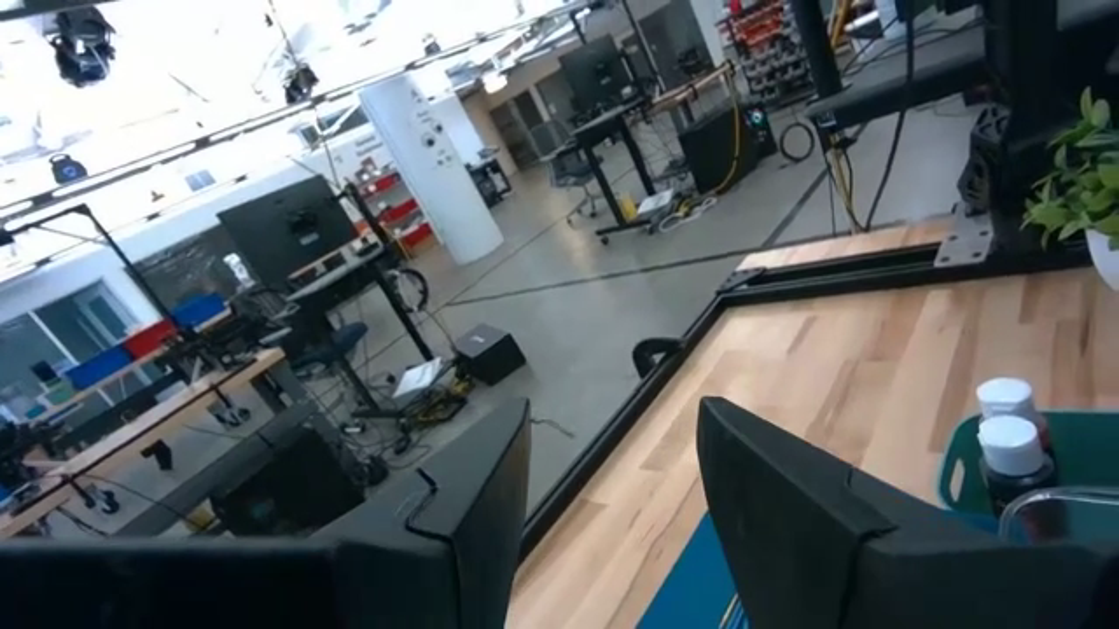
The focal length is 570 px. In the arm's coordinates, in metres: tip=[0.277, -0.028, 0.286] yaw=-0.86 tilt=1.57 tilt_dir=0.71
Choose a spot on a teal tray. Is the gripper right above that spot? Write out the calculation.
Teal tray: pixel (1081, 428)
Where the gripper would land: below the image
Offset right in the image ~ 0.226 m
Offset up in the image ~ 0.208 m
Image right, in the arm's axes = (cos(yaw), sin(yaw)) = (cos(-0.86), sin(-0.86)) = (0.652, -0.758)
Image up, in the arm's axes = (-sin(yaw), cos(yaw)) = (0.758, 0.652)
Move = offset right * image right + offset up * image up = 0.226 * (0.652, -0.758) + 0.208 * (0.758, 0.652) = (0.305, -0.036) m
Goal = tip + move = (0.277, -0.028) + (0.305, -0.036) = (0.582, -0.064) m
Length of the move = sqrt(0.305**2 + (-0.036)**2) = 0.307 m
Lined up (within 0.02 m)? 0.307 >= 0.02, so no
